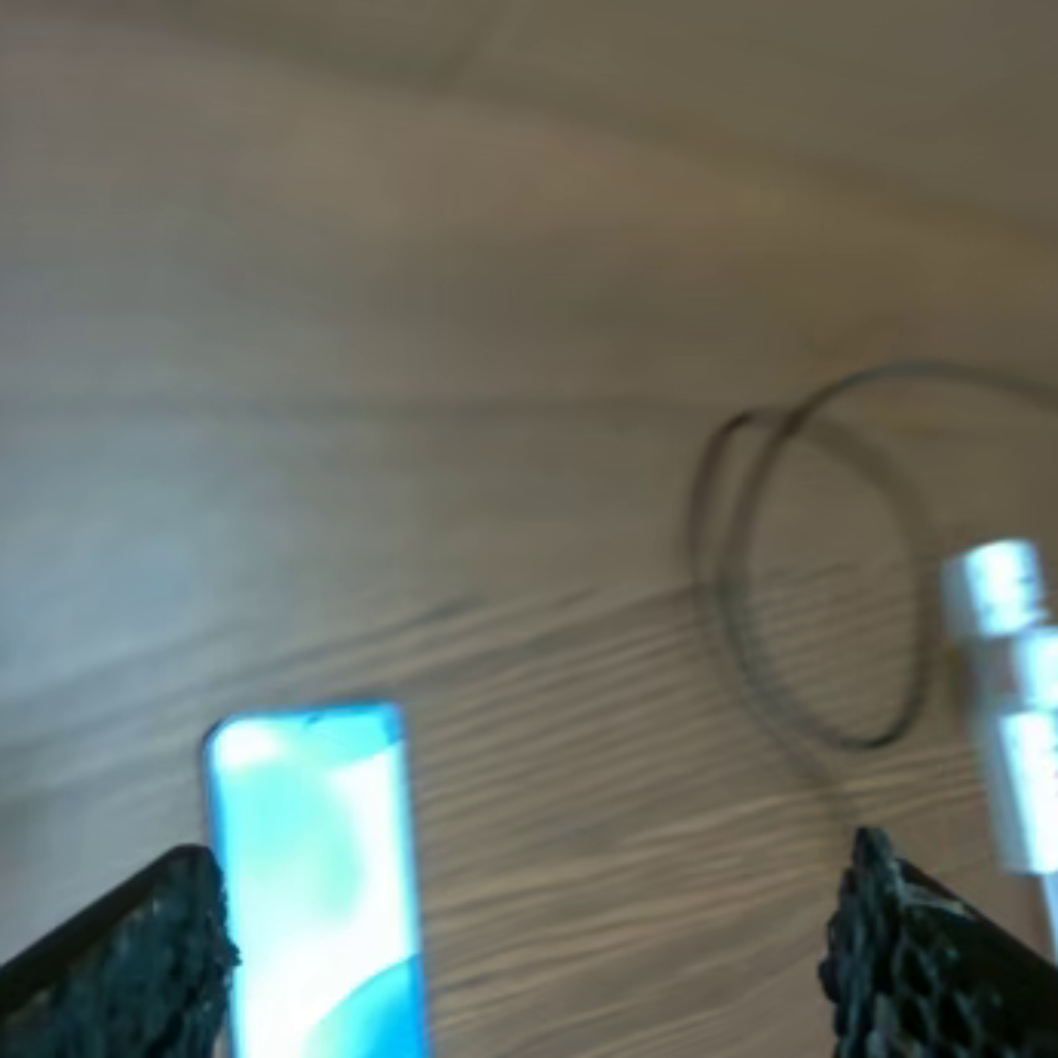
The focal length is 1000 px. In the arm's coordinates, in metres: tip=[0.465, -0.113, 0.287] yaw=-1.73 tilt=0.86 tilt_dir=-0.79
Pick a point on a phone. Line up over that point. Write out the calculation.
Phone: at (305, 765)
Where the gripper would land: (48, 788)
Offset right in the image ~ 0.088 m
Offset up in the image ~ 0.008 m
Image right, in the arm's axes = (cos(yaw), sin(yaw)) = (cos(-1.73), sin(-1.73)) = (-0.159, -0.987)
Image up, in the arm's axes = (-sin(yaw), cos(yaw)) = (0.987, -0.159)
Move = offset right * image right + offset up * image up = 0.088 * (-0.159, -0.987) + 0.008 * (0.987, -0.159) = (-0.006, -0.088) m
Target = tip + move = (0.465, -0.113) + (-0.006, -0.088) = (0.459, -0.201) m
Distance to move = sqrt((-0.006)**2 + (-0.088)**2) = 0.088 m
Lined up already (within 0.02 m)? 0.088 >= 0.02, so no
